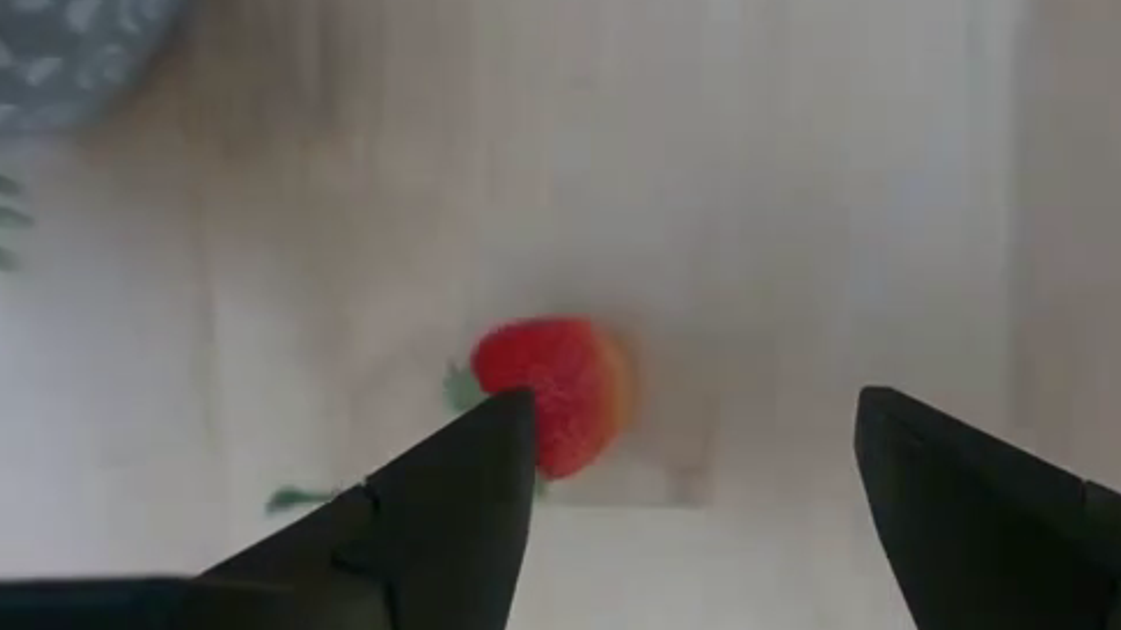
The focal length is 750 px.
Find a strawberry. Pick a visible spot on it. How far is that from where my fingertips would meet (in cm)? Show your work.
Where the fingertips would meet: at (703, 427), depth: about 11.0 cm
Strawberry: at (559, 357), depth: about 11.7 cm
Ahead = object depth - fingertip depth = 11.7 - 11.0 = 0.7 cm
Right of the fingertips: about -2.2 cm
Down from the fingertips: about -0.9 cm
Total distance = sqrt(ahead^2 + right^2 + down^2) = sqrt(0.7^2 + (-2.2)^2 + (-0.9)^2) = 2.5 cm
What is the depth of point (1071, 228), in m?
0.11
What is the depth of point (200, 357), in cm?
14.0
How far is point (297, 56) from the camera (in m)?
0.13
